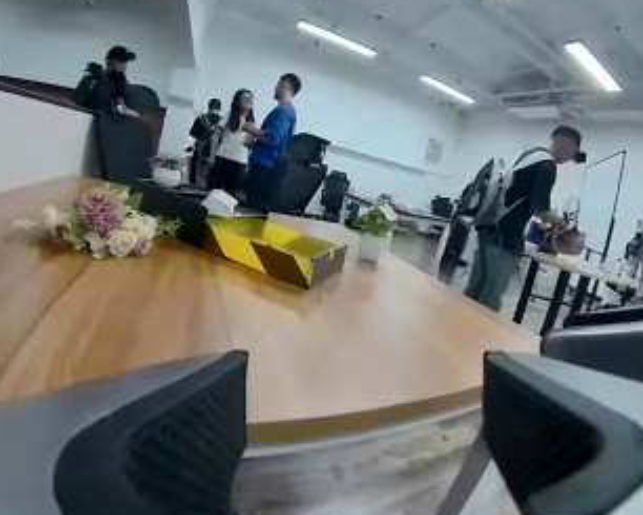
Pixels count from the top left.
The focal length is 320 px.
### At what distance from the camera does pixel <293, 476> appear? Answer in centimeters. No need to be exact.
97

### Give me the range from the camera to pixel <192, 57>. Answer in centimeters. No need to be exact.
384

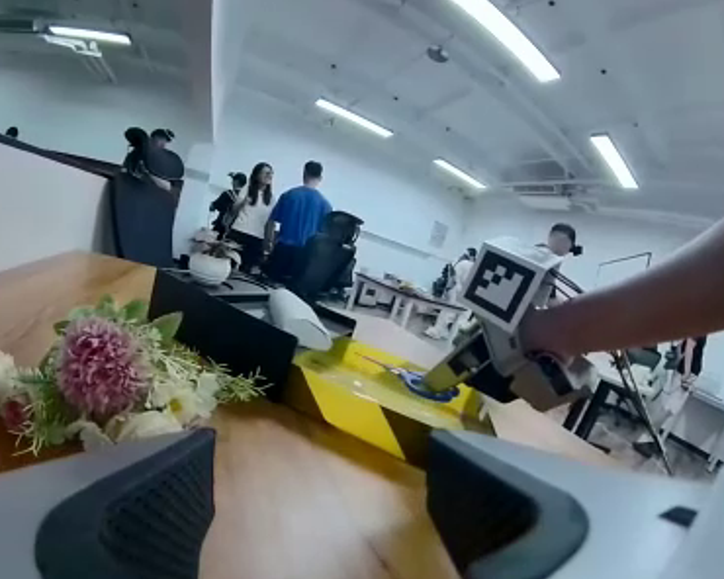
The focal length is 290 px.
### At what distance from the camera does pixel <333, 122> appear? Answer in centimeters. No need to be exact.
479

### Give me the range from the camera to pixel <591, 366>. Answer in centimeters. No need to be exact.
26

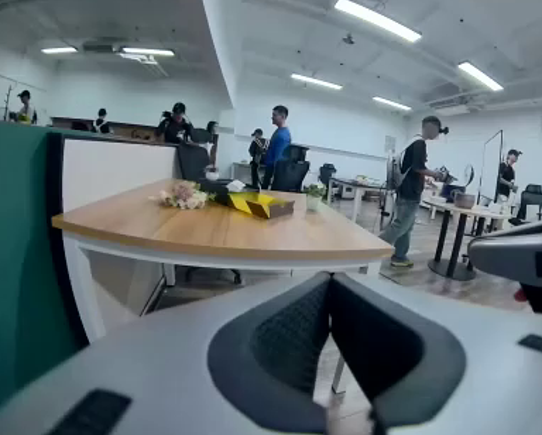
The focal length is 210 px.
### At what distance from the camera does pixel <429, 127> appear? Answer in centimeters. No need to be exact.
174

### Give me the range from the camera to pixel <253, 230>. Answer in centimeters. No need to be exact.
68

